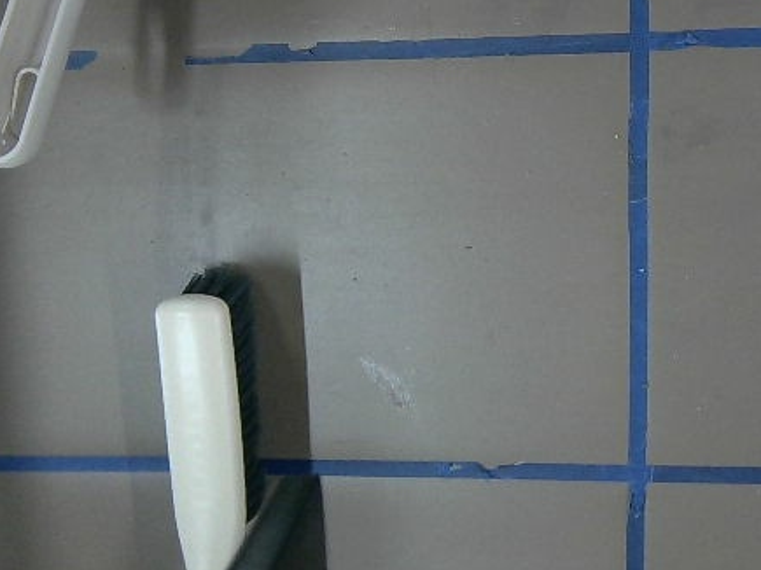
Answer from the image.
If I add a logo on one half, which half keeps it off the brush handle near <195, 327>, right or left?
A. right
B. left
A
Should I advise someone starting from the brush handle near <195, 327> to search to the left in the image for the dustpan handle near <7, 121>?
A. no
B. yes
B
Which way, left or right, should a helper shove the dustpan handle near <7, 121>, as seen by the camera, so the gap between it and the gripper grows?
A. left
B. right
A
